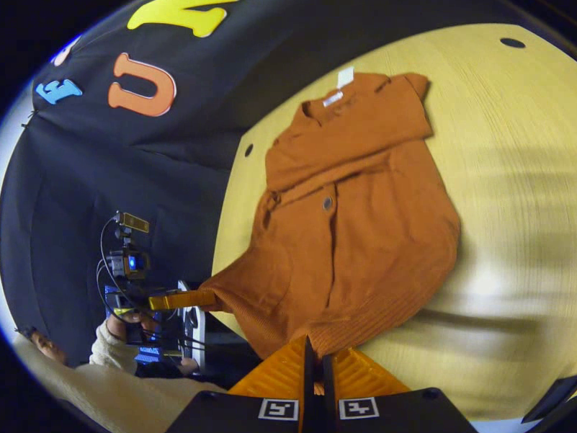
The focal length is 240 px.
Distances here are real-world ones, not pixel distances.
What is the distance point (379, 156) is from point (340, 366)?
0.28 m

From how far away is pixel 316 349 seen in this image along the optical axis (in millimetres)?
106

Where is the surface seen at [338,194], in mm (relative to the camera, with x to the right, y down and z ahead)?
(77, -40, 349)

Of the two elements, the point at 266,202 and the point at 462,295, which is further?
the point at 266,202

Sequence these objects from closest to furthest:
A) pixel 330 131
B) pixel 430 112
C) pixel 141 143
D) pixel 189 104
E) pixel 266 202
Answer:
pixel 430 112 → pixel 330 131 → pixel 266 202 → pixel 189 104 → pixel 141 143

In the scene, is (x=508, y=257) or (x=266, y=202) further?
(x=266, y=202)

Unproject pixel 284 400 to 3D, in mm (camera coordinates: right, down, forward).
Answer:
(-4, 73, 58)

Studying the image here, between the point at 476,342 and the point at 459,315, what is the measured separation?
0.04 meters

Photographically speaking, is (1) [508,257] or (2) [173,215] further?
(2) [173,215]

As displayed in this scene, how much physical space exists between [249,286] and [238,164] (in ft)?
1.90

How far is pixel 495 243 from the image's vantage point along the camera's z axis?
155mm

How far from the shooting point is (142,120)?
0.62 meters

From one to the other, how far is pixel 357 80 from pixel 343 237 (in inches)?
14.08

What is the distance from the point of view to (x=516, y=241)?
0.14 metres

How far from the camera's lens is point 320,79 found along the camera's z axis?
0.55 metres

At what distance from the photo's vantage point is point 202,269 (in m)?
1.21

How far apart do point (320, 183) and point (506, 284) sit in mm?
308

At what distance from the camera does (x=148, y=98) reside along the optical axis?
21.07 inches

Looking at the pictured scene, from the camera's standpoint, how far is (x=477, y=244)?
172 millimetres

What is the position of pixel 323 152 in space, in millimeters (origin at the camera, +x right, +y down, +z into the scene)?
(56, -124, 377)

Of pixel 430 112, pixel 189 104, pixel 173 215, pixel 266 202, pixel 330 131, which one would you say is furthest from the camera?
pixel 173 215

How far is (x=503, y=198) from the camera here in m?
0.16

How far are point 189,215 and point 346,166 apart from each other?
0.99 metres
